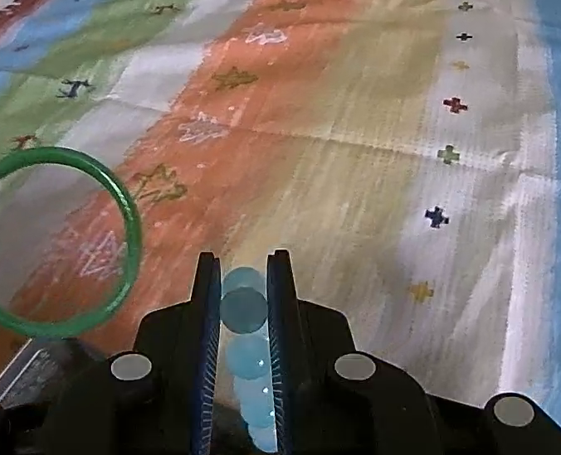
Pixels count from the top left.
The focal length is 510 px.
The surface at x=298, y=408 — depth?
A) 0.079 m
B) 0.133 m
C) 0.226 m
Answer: A
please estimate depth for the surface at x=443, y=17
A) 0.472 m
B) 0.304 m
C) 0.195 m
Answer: A
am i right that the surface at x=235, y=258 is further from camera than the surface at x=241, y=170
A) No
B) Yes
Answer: A
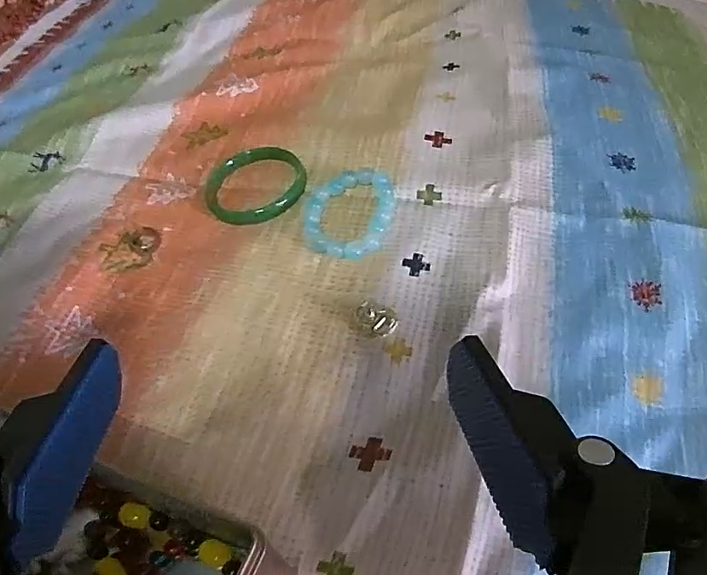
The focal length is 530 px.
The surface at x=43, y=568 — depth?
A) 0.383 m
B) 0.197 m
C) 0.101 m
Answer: B
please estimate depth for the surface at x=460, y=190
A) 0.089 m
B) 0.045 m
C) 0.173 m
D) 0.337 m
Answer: D
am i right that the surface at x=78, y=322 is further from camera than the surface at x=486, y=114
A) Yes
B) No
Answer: B
